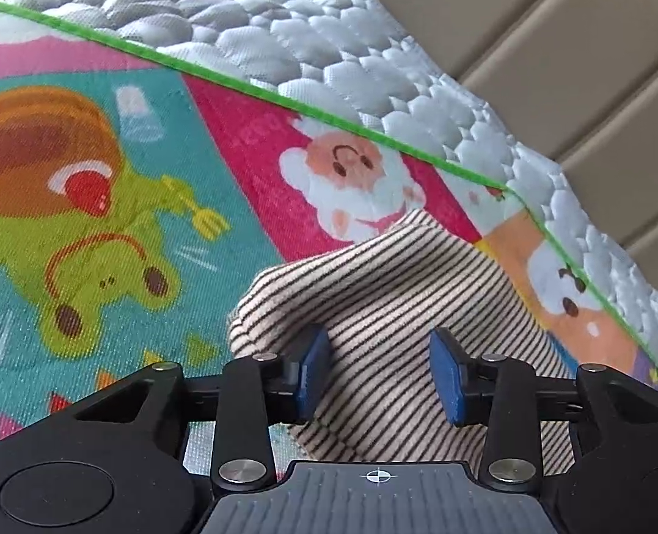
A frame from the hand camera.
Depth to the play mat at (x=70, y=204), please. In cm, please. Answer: About 18.3 centimetres.
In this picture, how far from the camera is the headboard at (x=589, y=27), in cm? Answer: About 46.7 centimetres.
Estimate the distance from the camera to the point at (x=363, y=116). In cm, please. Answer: About 38.1 centimetres.
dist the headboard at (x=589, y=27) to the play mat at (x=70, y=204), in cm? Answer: About 60.7 centimetres.
